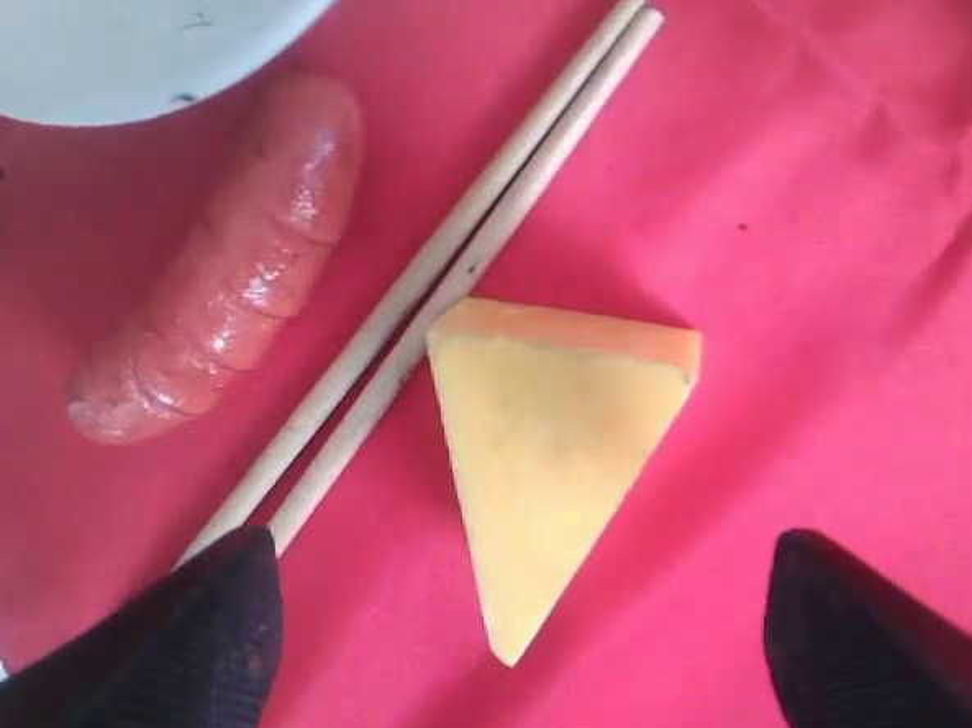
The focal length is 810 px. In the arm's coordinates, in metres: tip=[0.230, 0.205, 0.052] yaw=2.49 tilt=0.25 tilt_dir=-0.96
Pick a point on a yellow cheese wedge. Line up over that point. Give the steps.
Yellow cheese wedge: pixel (559, 400)
Going straight down, the gripper lands at: (556, 489)
Gap right in the image ≈ -0.001 m
Gap up in the image ≈ 0.017 m
Image right, in the arm's axes = (cos(yaw), sin(yaw)) = (cos(2.49), sin(2.49)) = (-0.795, 0.606)
Image up, in the arm's axes = (-sin(yaw), cos(yaw)) = (-0.606, -0.795)
Move = gap right × image right + gap up × image up = -0.001 × (-0.795, 0.606) + 0.017 × (-0.606, -0.795) = (-0.010, -0.014) m
New position = tip + move = (0.230, 0.205) + (-0.010, -0.014) = (0.220, 0.191) m
Distance to move = √((-0.010)² + (-0.014)²) = 0.017 m
Lined up before the move (within 0.02 m)? 0.017 < 0.02, so yes
